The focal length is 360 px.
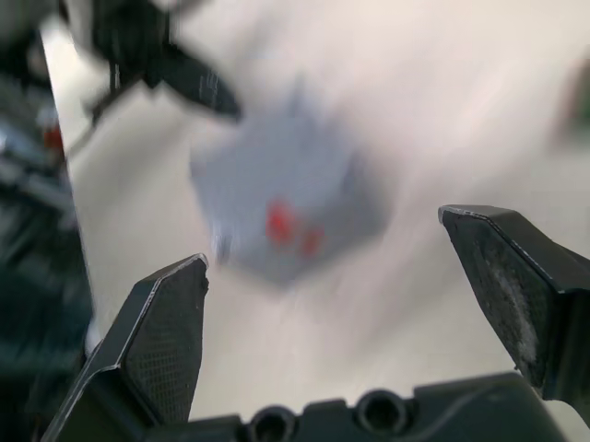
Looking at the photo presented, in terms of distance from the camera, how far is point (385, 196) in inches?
7.63

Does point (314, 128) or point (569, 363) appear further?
point (314, 128)

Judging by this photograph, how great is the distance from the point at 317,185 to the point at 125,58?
16.3 centimetres

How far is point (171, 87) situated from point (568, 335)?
0.761ft

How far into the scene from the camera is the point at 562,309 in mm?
60

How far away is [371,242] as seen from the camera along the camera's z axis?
7.26 inches

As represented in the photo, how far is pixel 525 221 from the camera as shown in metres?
0.078

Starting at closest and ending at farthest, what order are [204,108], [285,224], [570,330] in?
[570,330]
[285,224]
[204,108]

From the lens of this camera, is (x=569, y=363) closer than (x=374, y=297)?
Yes

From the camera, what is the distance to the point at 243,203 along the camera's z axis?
15.9 cm

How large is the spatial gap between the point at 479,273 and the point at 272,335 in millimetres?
117

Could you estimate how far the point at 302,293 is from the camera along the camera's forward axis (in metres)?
0.185

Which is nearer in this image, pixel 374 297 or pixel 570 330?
pixel 570 330

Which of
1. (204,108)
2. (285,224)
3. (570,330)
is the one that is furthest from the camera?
(204,108)

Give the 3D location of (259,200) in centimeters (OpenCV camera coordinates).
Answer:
(-1.5, -0.8, 15.8)

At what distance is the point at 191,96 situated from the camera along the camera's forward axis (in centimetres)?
22.8

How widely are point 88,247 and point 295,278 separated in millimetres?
164

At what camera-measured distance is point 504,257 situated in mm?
74

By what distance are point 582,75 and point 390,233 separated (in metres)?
0.136

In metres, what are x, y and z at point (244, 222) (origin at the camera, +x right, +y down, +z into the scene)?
(-0.021, 0.002, 0.155)

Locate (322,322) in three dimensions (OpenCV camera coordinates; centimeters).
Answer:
(1.3, 5.1, 17.4)

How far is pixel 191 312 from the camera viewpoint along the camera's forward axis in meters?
0.092

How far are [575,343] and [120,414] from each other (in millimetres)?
80
